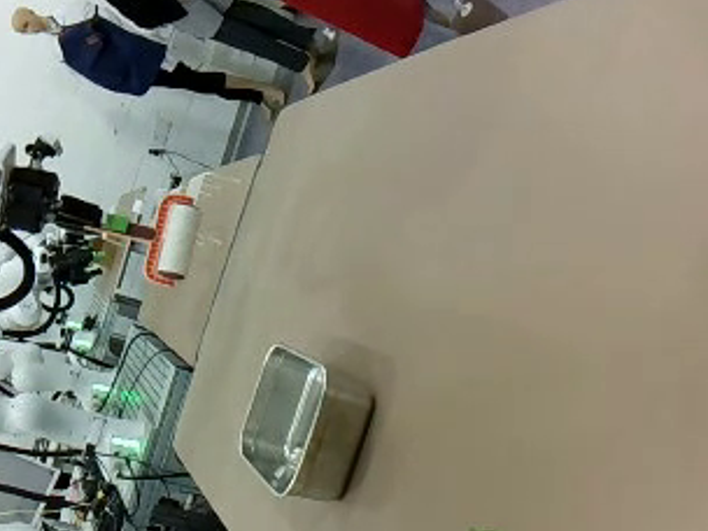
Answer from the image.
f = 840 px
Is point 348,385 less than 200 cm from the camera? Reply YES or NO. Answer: YES.
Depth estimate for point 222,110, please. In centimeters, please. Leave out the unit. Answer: 509
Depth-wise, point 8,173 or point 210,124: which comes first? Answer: point 8,173
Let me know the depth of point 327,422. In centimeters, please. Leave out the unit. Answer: 72
